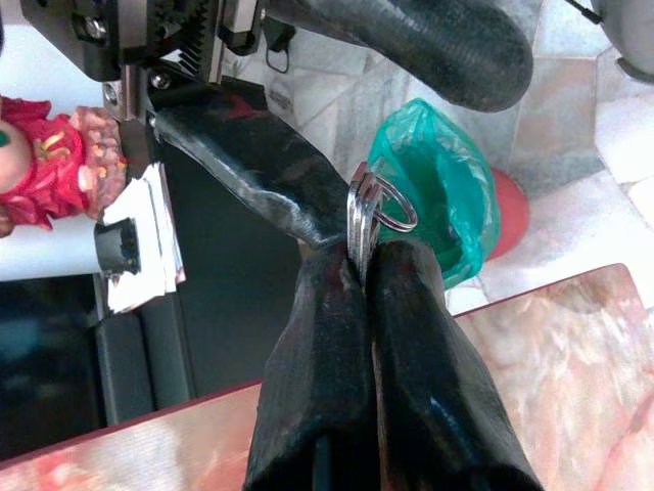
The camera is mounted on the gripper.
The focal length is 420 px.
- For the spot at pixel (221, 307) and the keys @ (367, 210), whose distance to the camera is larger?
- the spot at pixel (221, 307)
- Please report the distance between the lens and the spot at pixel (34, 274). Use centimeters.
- 92.9 cm
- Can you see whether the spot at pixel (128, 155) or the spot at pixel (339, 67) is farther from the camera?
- the spot at pixel (339, 67)
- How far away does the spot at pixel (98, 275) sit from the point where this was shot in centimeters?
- 93.2 cm
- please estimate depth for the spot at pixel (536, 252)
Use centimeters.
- 81.7 cm
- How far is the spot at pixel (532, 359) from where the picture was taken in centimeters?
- 31.3 cm
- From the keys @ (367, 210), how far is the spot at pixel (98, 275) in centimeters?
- 101.8 cm
